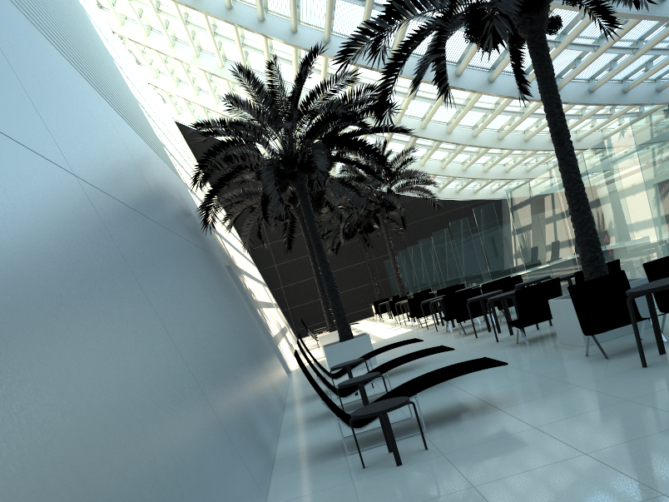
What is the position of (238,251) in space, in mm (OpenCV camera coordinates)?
(-3739, 44, 28711)

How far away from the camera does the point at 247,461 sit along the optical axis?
6.44 m

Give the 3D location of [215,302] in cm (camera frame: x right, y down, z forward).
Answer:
(-184, 78, 1120)

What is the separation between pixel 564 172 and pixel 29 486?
29.9 ft

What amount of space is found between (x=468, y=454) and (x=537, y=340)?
6105 millimetres

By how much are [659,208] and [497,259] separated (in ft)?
27.9

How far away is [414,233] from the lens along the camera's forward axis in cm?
4085

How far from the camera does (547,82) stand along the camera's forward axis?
34.1 ft

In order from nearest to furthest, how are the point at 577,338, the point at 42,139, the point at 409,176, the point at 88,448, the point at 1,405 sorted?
the point at 1,405
the point at 88,448
the point at 42,139
the point at 577,338
the point at 409,176

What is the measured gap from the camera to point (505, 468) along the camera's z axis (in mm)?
5231

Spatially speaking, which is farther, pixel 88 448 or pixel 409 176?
pixel 409 176

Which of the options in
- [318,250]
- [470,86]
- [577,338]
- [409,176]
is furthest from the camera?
[409,176]

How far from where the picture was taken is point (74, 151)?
23.0 ft

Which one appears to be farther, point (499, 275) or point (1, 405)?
point (499, 275)

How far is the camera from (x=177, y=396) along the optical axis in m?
5.30

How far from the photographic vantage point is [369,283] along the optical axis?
40.5m

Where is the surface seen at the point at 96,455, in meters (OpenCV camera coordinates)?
(-1.08, 0.91, 3.13)

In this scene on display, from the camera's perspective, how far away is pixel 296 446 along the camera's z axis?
27.7 feet

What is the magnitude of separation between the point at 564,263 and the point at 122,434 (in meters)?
12.3

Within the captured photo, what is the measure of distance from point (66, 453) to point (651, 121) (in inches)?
353

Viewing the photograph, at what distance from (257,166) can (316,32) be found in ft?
13.4

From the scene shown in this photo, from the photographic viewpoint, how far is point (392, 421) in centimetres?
831

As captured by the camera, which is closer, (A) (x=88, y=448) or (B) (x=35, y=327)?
(A) (x=88, y=448)
